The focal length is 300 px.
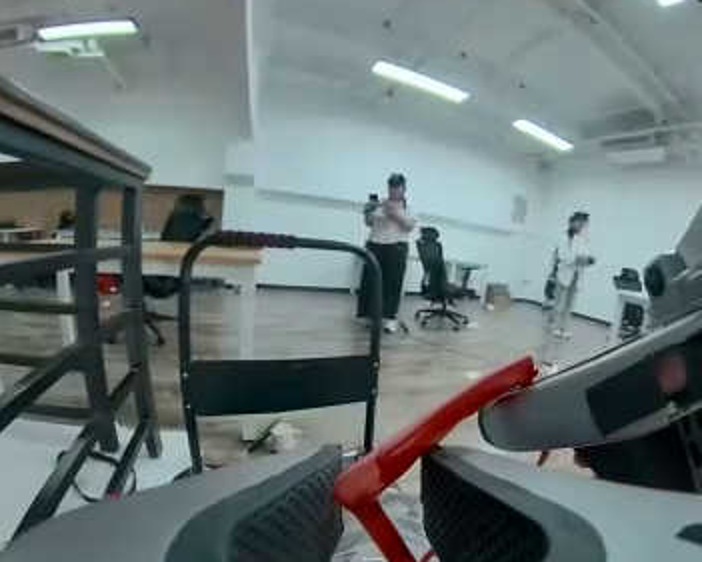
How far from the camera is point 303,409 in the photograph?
0.76 metres

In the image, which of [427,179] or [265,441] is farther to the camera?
[427,179]

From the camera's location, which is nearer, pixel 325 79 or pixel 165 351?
pixel 165 351

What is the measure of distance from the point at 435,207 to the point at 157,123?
456.7 centimetres

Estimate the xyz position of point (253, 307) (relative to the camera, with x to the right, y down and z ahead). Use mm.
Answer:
(-361, 94, 1095)

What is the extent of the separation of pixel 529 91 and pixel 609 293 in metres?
3.66

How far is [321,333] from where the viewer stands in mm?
2845

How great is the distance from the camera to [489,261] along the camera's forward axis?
576.7 cm

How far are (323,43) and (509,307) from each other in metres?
5.25

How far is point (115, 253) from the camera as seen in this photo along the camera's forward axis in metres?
0.67

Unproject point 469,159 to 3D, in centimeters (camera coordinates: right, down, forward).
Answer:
(213.7, -228.4, 515.9)

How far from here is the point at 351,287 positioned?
5052 millimetres

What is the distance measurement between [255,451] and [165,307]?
7.621 ft

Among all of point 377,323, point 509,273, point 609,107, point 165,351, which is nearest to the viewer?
point 377,323

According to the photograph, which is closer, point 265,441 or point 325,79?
point 265,441

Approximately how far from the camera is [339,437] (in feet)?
4.12

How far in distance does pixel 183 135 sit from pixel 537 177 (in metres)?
6.59

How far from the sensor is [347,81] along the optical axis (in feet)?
13.37

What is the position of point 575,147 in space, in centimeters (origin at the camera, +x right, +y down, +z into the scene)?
(385.1, -242.6, 428.7)

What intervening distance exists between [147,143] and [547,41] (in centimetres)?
528.1

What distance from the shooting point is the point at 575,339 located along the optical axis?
134.01 inches

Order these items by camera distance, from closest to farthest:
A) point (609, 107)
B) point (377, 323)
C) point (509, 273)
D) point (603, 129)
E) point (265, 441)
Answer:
point (377, 323)
point (265, 441)
point (609, 107)
point (603, 129)
point (509, 273)

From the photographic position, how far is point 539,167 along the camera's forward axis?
18.516ft
